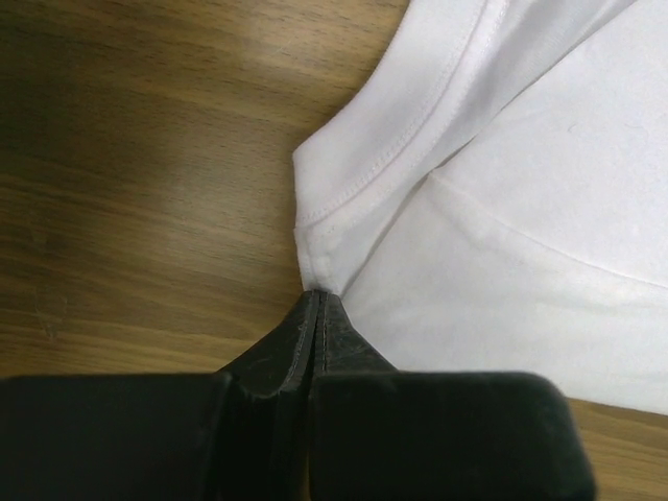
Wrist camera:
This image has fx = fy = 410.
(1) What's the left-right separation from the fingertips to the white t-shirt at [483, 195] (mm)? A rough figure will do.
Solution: 55 mm right.
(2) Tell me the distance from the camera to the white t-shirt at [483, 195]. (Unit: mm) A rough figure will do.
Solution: 135 mm.
